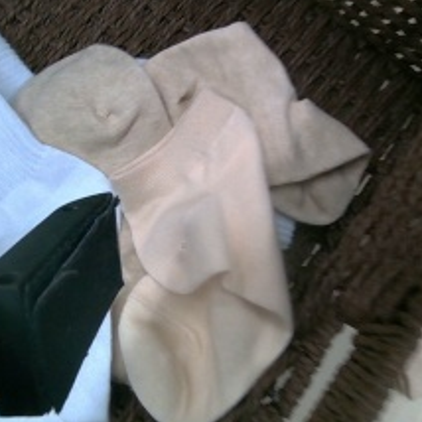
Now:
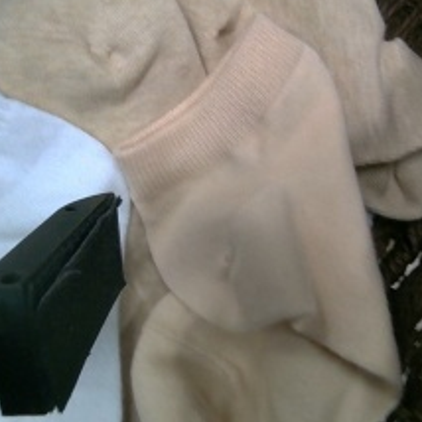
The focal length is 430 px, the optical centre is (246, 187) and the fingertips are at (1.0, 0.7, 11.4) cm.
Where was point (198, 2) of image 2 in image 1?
[167, 81]
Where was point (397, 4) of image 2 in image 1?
[314, 75]
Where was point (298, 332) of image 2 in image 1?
[227, 290]
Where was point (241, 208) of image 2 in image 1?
[191, 210]
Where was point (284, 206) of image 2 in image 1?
[218, 208]
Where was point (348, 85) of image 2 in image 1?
[266, 131]
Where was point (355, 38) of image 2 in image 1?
[270, 100]
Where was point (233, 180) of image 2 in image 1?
[187, 194]
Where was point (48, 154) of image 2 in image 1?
[67, 180]
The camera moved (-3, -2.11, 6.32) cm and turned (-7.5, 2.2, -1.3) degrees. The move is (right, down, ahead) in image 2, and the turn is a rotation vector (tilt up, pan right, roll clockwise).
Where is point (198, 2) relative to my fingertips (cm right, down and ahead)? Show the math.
In image 1: (167, 81)
Lens distortion: small
Corrected for the turn = (167, 81) rotated by (7.5, -2.2, 1.3) degrees = (149, 16)
Disparity in x = 149 − 198 = -49 px
Pixels from centre = 149 − 246 = -97 px
Depth = (focal length × move right − pixels from centre × move ahead) / disparity = (430 × (-3) − (-97) × 6.32) / (-49) = (-1290 − (-613.04)) / (-49) = -676.96 / (-49) = 13.8 cm
Right of the camera = (x − centre x) × depth / focal length = (198 − 246) × 13.8 / 430 = -1.5 cm
Down from the camera = (y − centre y) × depth / focal length = (2 − 187) × 13.8 / 430 = -5.9 cm
Offset = (right, down, depth) − fingertips = (-1.5, -5.9, 13.8) − (1.0, 0.7, 11.4) = (-2.5, -6.6, 2.4) cm
Would closing now pinch that exact spot? no
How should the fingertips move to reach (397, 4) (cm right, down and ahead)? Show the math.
In image 1: (314, 75)
Lens distortion: small
Corrected for the turn = (314, 75) rotated by (7.5, -2.2, 1.3) degrees = (303, 15)
Disparity in x = 303 − 397 = -94 px
Pixels from centre = 303 − 246 = 57 px
Depth = (focal length × move right − pixels from centre × move ahead) / disparity = (430 × (-3) − 57 × 6.32) / (-94) = (-1290 − 360.24) / (-94) = -1650.24 / (-94) = 17.6 cm
Right of the camera = (x − centre x) × depth / focal length = (397 − 246) × 17.6 / 430 = 6.2 cm
Down from the camera = (y − centre y) × depth / focal length = (4 − 187) × 17.6 / 430 = -7.5 cm
Offset = (right, down, depth) − fingertips = (6.2, -7.5, 17.6) − (1.0, 0.7, 11.4) = (5.2, -8.2, 6.2) cm
Would closing now pinch that exact spot? no
